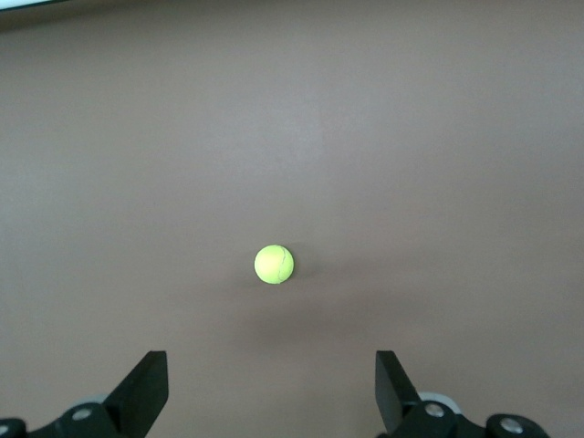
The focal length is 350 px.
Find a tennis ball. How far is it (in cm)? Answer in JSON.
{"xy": [275, 262], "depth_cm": 58.1}
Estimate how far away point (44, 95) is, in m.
0.619
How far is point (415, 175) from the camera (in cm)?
61.3
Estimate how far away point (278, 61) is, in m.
0.601
